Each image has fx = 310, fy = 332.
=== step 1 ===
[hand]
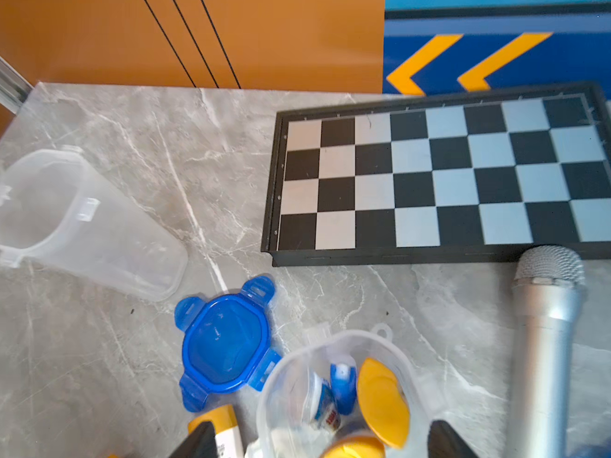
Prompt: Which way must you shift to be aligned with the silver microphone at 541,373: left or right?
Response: right

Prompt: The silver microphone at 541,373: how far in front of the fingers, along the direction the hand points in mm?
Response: 104

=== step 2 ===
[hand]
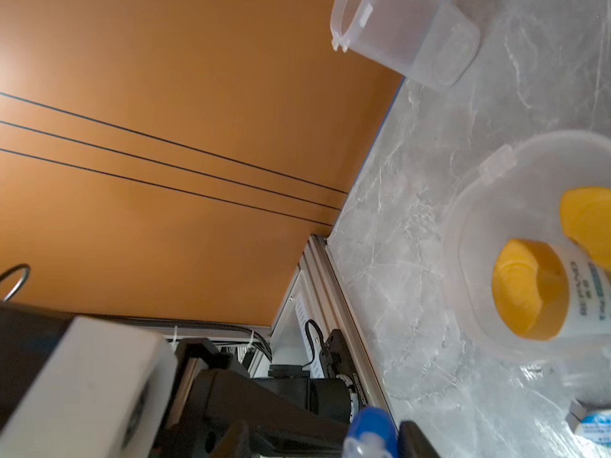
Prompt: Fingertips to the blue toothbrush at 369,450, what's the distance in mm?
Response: 15

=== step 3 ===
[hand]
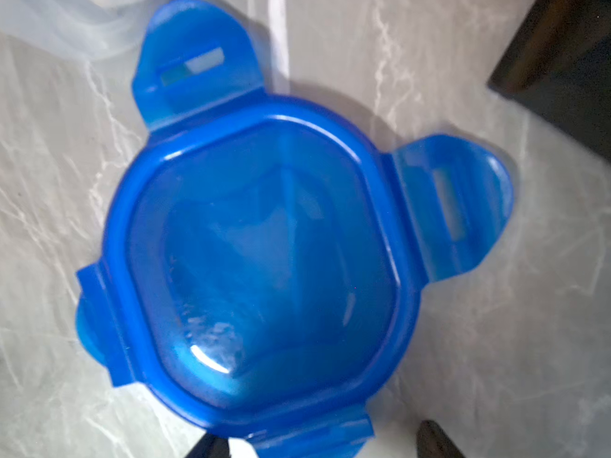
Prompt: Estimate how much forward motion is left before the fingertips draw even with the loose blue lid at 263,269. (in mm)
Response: 13

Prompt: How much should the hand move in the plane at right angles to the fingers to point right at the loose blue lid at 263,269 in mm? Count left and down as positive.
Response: [17, -47]

